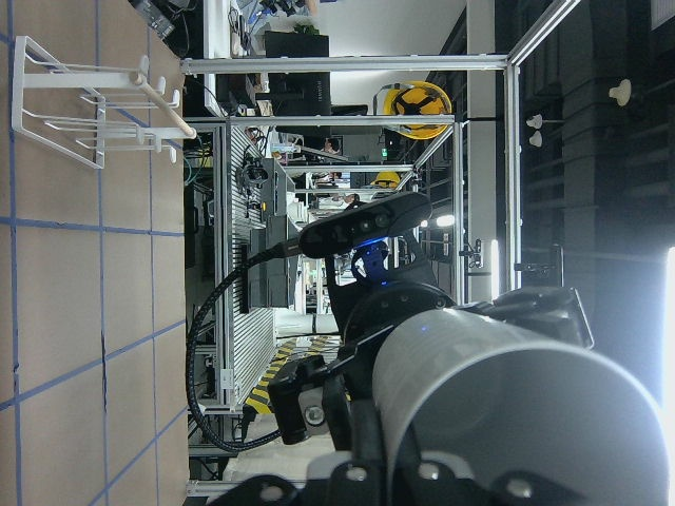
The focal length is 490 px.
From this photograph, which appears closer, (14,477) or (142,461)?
(14,477)

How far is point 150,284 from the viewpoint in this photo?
1.114 metres

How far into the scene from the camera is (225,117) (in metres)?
1.933

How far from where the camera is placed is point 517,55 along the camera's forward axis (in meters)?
1.295

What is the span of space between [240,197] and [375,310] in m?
1.902

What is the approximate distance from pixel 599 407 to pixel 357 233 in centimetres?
16.8

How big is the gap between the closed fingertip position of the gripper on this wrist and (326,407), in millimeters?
40

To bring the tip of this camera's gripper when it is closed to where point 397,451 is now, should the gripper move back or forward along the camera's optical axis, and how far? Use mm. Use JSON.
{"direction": "back", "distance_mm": 35}

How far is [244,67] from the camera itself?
1.335m

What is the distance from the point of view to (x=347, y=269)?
31.2 centimetres

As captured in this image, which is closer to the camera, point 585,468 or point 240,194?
point 585,468

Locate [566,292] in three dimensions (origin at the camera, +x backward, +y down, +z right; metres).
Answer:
(-0.226, 0.017, 0.104)

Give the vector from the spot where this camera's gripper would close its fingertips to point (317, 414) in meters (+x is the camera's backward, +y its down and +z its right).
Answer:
(-0.042, 0.009, -0.022)

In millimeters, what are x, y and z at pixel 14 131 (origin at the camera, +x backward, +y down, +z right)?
(-651, -166, -436)

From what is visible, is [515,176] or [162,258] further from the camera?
[515,176]

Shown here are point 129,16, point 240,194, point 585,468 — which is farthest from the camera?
point 240,194

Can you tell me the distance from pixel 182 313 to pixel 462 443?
4.016 ft

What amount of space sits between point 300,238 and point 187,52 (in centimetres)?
132.4

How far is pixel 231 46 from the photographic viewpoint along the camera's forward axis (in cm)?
212.1

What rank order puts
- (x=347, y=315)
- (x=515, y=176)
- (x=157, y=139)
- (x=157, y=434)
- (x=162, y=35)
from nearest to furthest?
(x=347, y=315) → (x=157, y=139) → (x=157, y=434) → (x=162, y=35) → (x=515, y=176)

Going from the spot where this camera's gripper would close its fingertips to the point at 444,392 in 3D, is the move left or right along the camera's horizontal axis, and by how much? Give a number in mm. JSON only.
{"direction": "right", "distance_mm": 34}

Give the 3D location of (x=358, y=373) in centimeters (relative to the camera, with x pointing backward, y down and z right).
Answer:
(-22.8, 5.5, 0.8)

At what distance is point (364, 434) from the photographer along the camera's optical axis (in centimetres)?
13.4

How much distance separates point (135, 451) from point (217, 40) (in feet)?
4.951

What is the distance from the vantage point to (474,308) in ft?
0.816

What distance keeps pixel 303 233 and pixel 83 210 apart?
67.9 cm

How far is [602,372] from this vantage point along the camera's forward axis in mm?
157
